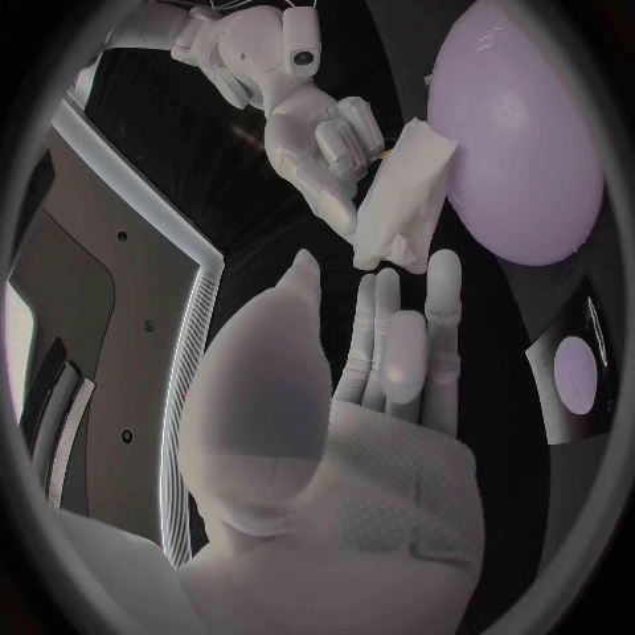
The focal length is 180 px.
(1) Say the depth of pixel <213, 275>. (in cm)
Solution: ~133.5 centimeters
(2) Hey, which is nearer the camera, pixel <179, 271> or pixel <254, 144>?
Solution: Pixel <254, 144>
(3) How far is pixel <221, 172> from me, looking through this camera in cm?
Solution: ~84.8 centimeters
